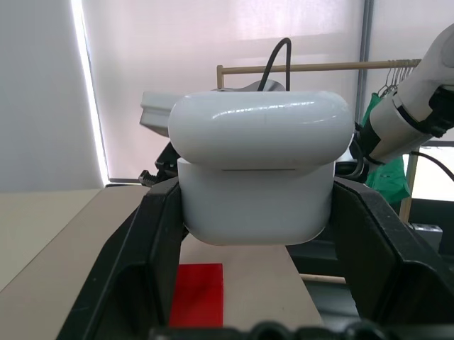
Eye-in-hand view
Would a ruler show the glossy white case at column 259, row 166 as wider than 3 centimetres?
yes
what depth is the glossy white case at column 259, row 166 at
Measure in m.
Estimated at 0.08 metres.
